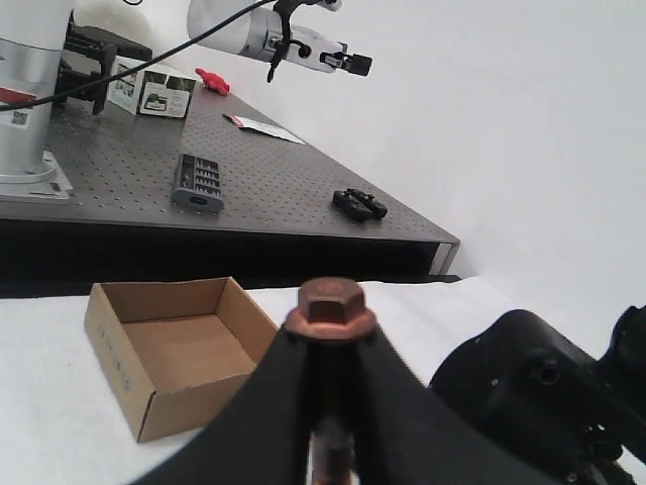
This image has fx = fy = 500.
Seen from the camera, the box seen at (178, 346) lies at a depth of 19.6 in.
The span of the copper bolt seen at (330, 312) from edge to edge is 0.6 in.
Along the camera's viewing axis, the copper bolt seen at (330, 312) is 4.0 in out.
